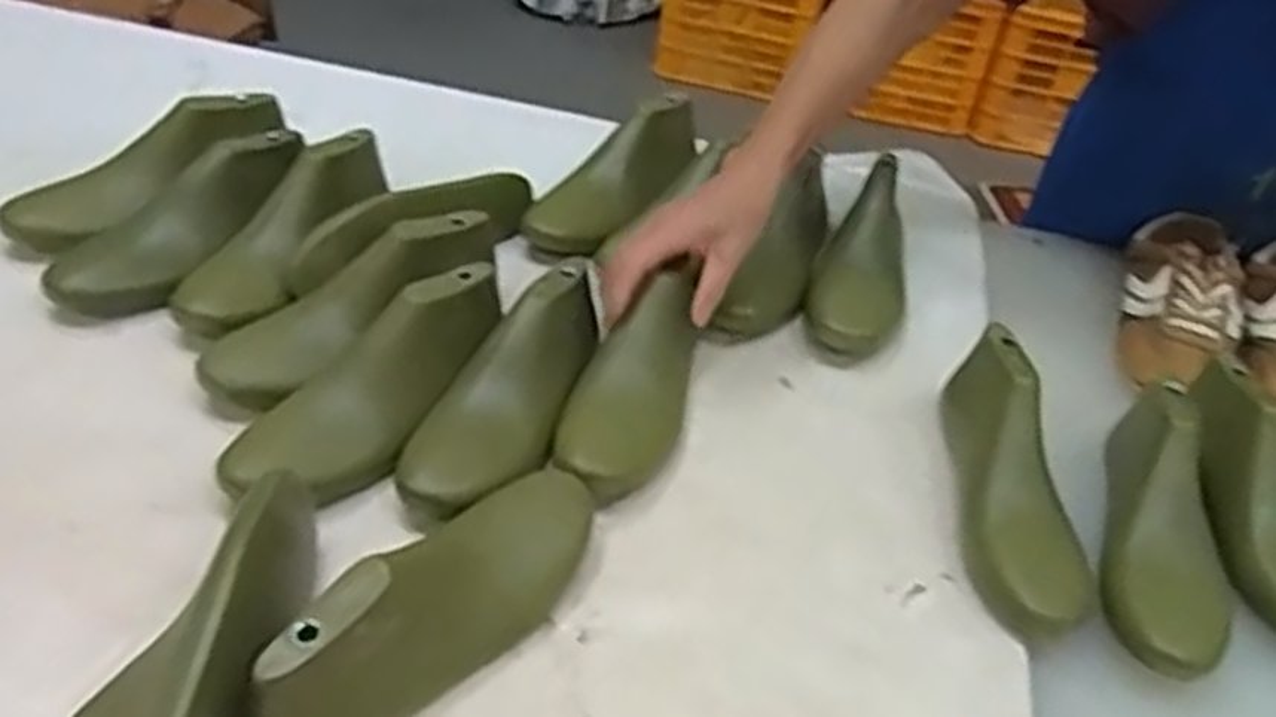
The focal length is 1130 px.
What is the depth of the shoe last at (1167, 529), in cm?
77.2
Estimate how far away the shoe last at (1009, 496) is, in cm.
78.4
